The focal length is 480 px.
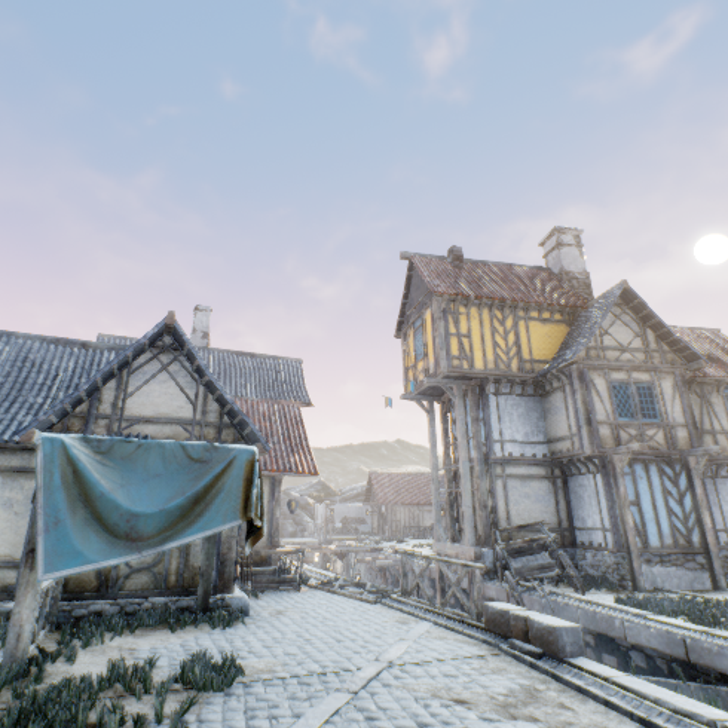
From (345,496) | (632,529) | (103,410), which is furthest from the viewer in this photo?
(345,496)

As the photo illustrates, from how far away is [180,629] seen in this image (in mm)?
8930

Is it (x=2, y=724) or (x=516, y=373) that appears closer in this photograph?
(x=2, y=724)

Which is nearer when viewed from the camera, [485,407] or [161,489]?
[161,489]

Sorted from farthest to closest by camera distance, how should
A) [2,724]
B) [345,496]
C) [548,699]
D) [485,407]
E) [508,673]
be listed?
[345,496]
[485,407]
[508,673]
[548,699]
[2,724]

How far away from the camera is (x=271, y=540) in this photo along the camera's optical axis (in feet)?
52.1

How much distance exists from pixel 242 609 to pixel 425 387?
11622mm

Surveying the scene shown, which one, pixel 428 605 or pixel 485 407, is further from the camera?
pixel 485 407

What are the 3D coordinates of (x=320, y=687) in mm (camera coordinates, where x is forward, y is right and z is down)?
(6261, -582, 4094)

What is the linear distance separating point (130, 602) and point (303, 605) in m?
4.00

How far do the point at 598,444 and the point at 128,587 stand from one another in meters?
14.2

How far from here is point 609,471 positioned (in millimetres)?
16293

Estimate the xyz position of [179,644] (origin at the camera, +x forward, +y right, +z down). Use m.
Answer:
(7.98, -3.10, 4.63)

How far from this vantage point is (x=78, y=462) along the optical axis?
6634 millimetres

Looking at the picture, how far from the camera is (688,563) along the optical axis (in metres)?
15.8

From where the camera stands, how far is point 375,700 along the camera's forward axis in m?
5.88

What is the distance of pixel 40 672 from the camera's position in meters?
5.92

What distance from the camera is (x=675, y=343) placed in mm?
17646

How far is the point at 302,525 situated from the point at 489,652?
5104cm

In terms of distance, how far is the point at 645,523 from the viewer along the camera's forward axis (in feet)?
52.5

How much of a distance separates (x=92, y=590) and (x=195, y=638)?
103 inches

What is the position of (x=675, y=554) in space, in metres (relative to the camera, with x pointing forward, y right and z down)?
(15.86, 9.65, 5.91)

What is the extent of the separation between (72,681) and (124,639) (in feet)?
8.52
